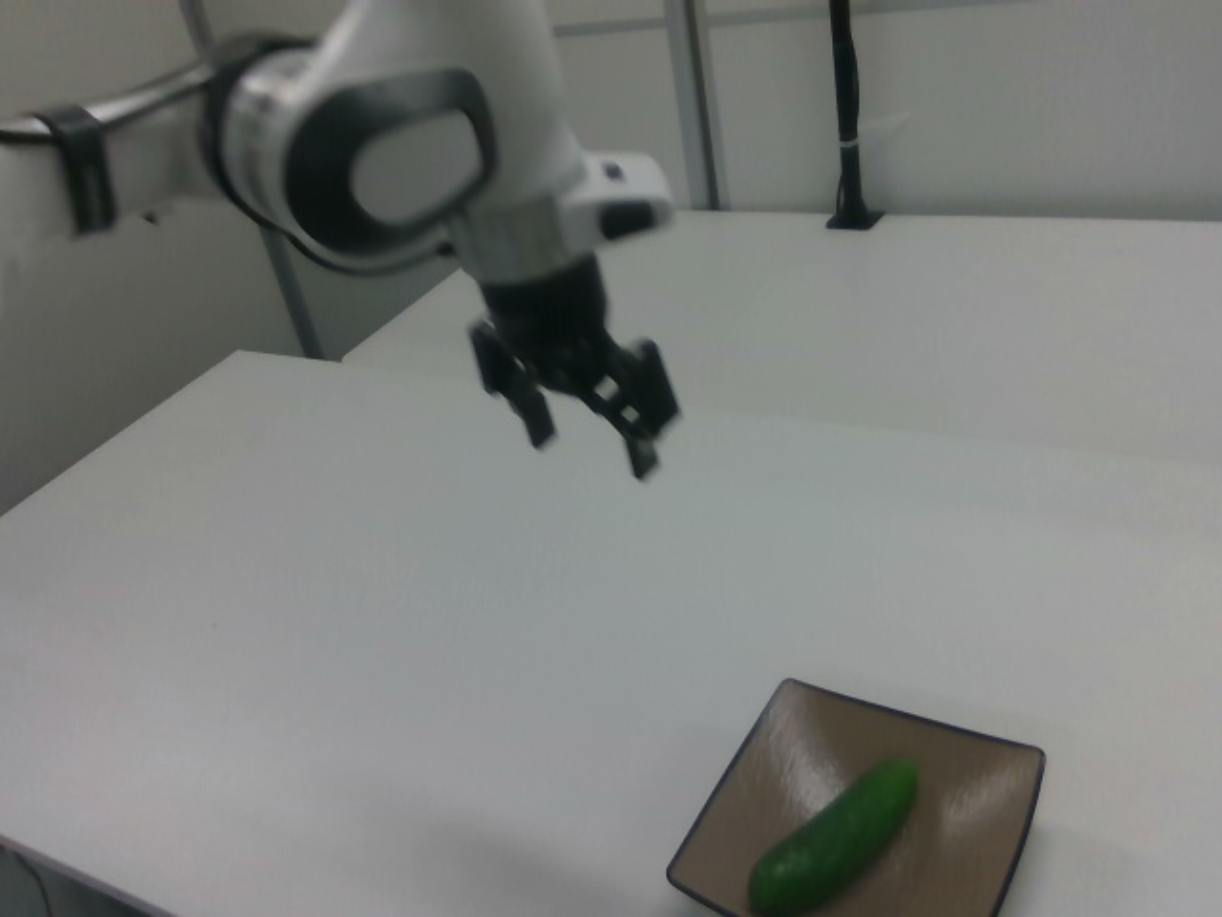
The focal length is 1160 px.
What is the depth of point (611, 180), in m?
0.653
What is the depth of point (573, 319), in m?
0.688
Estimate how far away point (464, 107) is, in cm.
56.7
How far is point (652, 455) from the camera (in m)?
0.749
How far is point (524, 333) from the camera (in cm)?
68.9
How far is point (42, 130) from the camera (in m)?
0.564
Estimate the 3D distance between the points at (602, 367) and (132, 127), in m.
0.290
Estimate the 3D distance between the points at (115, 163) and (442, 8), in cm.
18.6
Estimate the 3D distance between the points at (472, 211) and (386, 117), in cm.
9.6
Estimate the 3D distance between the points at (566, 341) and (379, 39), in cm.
20.8
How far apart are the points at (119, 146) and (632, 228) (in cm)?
27.3
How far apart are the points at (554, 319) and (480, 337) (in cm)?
9.6
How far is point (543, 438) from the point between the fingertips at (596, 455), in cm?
4.4
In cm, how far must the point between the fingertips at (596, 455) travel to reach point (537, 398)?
5.7
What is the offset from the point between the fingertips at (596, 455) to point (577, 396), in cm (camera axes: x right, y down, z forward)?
-1.1, -3.7, -6.4
